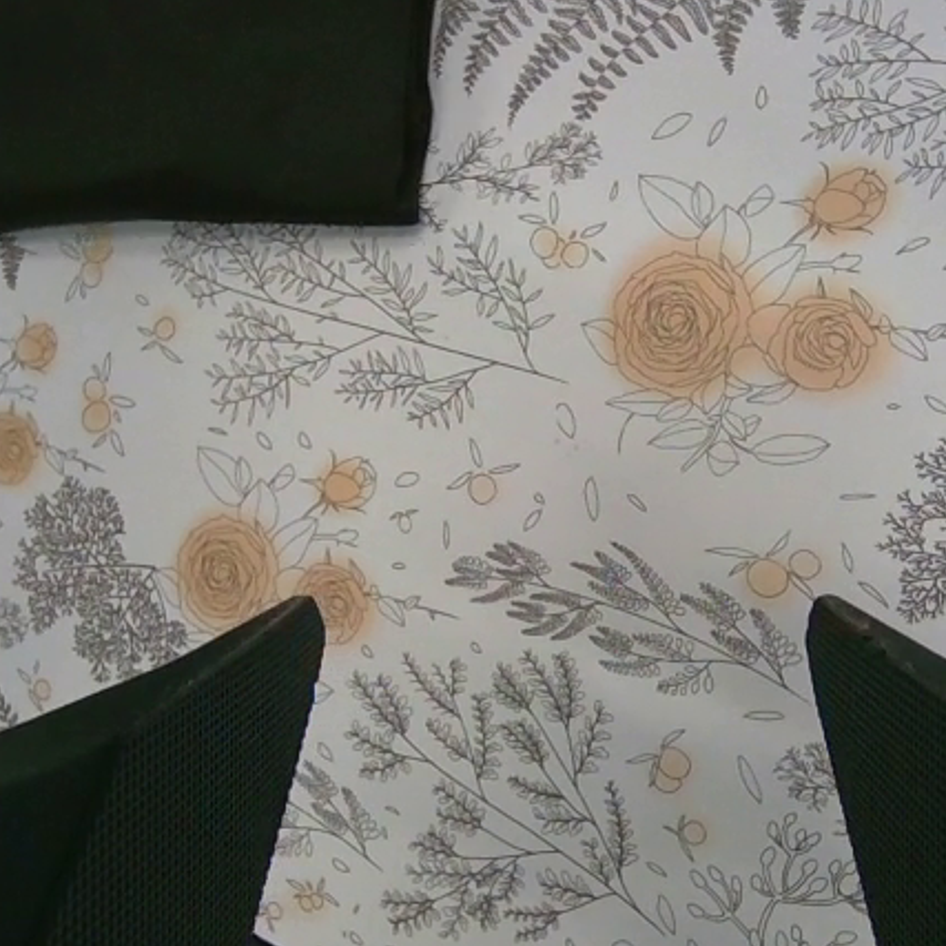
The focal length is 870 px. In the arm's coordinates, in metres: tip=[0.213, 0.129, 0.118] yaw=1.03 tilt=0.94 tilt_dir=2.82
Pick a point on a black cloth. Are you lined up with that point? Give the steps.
Black cloth: at (40, 94)
Where the gripper would land if lowered vertically: (673, 585)
Offset right in the picture ≈ -0.222 m
Offset up in the picture ≈ 0.170 m
Picture right, in the arm's axes = (cos(yaw), sin(yaw)) = (cos(1.03), sin(1.03)) = (0.515, 0.857)
Picture up, in the arm's axes = (-sin(yaw), cos(yaw)) = (-0.857, 0.515)
Move = offset right · picture right + offset up · picture up = -0.222 · (0.515, 0.857) + 0.170 · (-0.857, 0.515) = (-0.260, -0.103) m
Target = tip + move = (0.213, 0.129) + (-0.260, -0.103) = (-0.047, 0.026) m
Distance to move = √((-0.260)² + (-0.103)²) = 0.280 m
Lined up (within 0.02 m)? 0.280 ≥ 0.02, so no
